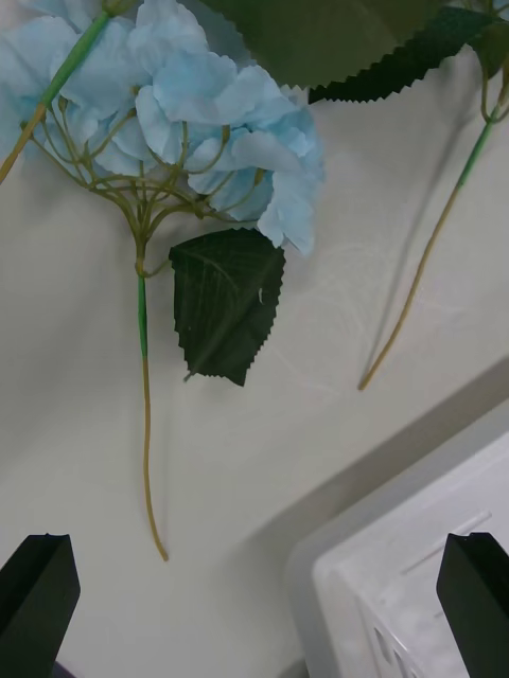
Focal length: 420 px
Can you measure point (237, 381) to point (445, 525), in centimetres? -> 17.3 centimeters
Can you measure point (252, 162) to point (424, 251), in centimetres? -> 12.7 centimeters
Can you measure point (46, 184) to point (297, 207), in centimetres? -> 14.0 centimeters
